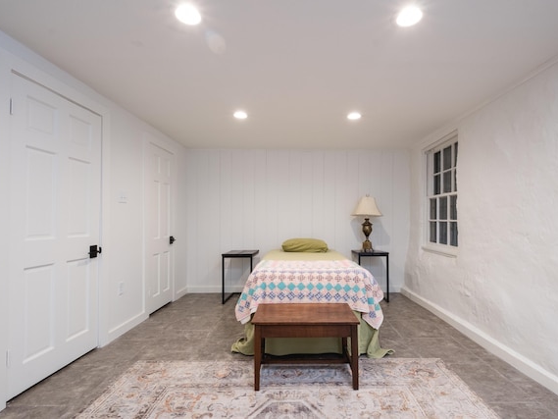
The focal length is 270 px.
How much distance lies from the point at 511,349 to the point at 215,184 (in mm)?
3896

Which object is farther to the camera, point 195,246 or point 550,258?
point 195,246

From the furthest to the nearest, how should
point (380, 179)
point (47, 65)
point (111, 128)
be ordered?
point (380, 179), point (111, 128), point (47, 65)

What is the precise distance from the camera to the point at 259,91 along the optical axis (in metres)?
2.33

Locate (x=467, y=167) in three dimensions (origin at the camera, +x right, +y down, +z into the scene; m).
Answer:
(1.91, -0.43, 2.72)

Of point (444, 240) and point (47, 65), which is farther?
point (444, 240)

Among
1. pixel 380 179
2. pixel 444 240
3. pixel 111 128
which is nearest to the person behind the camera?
pixel 111 128

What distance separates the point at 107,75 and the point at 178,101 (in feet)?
1.93

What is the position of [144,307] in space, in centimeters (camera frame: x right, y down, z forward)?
(-151, 111, 314)

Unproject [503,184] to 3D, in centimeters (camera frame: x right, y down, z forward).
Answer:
(187, -20, 222)

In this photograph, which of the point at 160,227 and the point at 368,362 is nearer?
the point at 368,362

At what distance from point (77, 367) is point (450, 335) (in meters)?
3.25

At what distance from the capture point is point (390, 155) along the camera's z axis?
4243mm

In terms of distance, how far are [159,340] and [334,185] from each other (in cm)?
305

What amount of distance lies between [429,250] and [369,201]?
1017mm

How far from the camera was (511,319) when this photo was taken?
2.10 m

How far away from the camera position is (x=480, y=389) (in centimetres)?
179

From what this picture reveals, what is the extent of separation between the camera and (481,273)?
2479 millimetres

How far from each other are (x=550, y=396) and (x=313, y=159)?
137 inches

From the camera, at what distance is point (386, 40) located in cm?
162

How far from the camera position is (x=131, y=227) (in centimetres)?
290

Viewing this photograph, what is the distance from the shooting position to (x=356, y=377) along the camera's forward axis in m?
1.81

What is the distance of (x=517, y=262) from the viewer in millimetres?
2071
